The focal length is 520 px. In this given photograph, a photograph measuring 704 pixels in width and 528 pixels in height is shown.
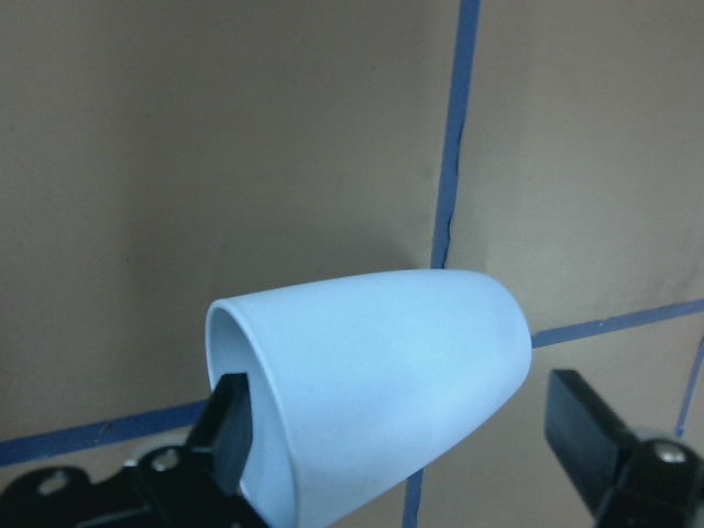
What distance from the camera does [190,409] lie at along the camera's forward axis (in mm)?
200

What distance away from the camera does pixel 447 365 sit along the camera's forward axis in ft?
0.53

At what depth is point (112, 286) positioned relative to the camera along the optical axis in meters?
0.17

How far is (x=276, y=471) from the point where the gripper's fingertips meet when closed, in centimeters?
4.8

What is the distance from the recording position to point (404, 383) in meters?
0.15

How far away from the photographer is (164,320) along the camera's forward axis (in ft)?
0.61

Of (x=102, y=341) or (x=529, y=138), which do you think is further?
(x=529, y=138)

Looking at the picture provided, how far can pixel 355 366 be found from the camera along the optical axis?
0.474ft

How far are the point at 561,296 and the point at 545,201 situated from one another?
0.06 m

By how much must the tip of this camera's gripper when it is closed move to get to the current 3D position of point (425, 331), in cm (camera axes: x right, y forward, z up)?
(0.9, 0.2, 1.7)

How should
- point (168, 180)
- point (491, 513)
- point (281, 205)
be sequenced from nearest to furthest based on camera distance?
point (168, 180), point (281, 205), point (491, 513)

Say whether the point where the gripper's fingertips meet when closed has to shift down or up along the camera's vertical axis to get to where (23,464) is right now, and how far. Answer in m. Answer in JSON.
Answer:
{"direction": "down", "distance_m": 0.031}

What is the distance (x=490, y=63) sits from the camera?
0.22 metres

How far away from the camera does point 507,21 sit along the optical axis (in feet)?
0.71

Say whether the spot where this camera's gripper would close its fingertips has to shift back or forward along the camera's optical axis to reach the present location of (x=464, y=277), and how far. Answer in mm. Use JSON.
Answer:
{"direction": "forward", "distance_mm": 35}

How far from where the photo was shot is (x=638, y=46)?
9.98 inches

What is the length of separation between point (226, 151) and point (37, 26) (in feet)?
0.21

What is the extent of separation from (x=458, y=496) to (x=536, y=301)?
119mm

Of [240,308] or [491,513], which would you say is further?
[491,513]

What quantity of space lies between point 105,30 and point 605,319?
0.29 meters

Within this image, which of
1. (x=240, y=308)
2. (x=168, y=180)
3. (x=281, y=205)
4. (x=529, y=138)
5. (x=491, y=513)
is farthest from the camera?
(x=491, y=513)

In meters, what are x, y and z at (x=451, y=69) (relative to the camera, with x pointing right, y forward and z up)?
(0.037, 0.210, 0.079)

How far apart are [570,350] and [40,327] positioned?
264 millimetres

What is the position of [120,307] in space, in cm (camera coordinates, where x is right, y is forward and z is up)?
(-8.3, 17.7, -1.6)

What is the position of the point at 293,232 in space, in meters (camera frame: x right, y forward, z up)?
(-0.026, 0.199, 0.011)

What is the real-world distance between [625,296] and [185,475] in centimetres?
28.6

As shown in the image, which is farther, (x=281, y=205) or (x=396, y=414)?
(x=281, y=205)
